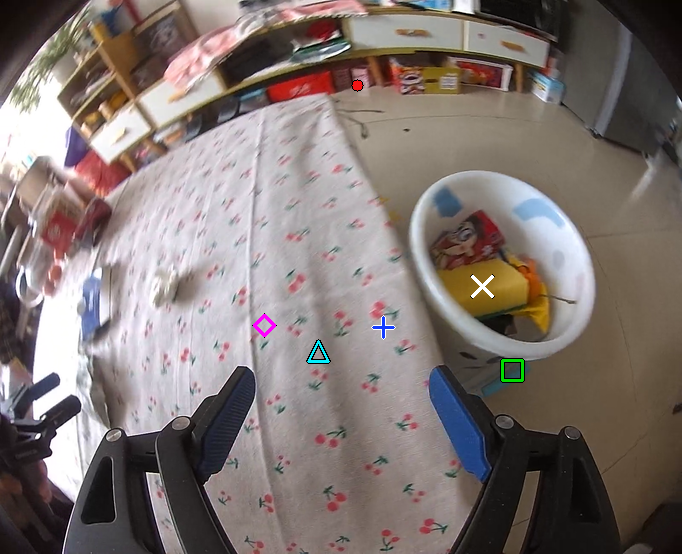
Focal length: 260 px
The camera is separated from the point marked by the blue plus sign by 17.1 cm.
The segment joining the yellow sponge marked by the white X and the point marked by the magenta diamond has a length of 18.3 cm.
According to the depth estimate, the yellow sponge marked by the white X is 20.8 cm from the camera.
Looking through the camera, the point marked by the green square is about 31.0 cm away.
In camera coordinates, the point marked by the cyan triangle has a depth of 16.9 cm.
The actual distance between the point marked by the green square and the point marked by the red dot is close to 123.8 cm.
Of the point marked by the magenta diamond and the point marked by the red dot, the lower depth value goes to the point marked by the magenta diamond.
